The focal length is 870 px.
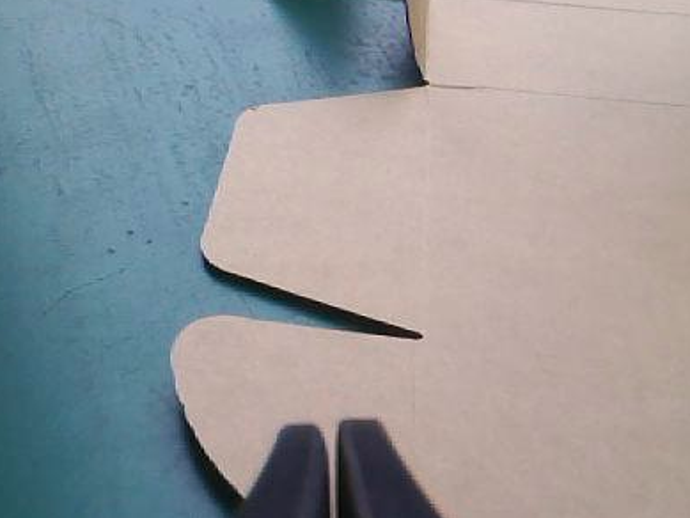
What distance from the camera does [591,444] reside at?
0.323m

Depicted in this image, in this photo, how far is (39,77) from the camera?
47.2 cm

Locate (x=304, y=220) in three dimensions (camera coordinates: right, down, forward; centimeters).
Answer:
(-1.9, -1.7, 40.0)

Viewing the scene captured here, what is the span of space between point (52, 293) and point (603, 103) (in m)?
0.299

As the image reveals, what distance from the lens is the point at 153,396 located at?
32.9 cm

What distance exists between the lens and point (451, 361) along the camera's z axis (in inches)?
13.65

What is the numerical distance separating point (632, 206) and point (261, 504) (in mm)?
357

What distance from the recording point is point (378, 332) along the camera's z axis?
361mm

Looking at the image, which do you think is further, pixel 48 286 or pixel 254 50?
pixel 254 50

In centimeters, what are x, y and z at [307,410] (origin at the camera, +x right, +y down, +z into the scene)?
(-1.4, 5.7, 32.7)

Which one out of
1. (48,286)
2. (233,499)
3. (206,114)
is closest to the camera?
(233,499)

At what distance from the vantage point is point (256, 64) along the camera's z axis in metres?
0.488

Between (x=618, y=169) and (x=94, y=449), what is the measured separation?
278mm

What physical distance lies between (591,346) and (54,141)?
0.272 m

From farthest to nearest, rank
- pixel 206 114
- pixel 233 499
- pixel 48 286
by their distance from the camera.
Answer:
pixel 206 114
pixel 48 286
pixel 233 499

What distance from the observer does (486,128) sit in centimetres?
45.4

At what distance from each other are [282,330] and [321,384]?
0.100ft

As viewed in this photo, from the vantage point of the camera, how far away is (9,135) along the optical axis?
43.5 centimetres

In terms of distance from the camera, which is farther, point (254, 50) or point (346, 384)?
point (254, 50)

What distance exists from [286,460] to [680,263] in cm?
32.7

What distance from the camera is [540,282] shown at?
0.379 m

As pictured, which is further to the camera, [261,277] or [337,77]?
[337,77]

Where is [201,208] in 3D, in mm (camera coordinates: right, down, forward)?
(-66, -23, 403)
